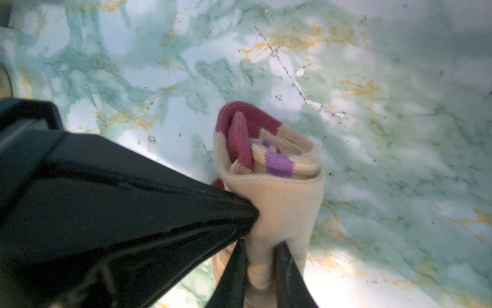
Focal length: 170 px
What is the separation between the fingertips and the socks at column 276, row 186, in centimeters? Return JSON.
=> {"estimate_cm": 4.1}
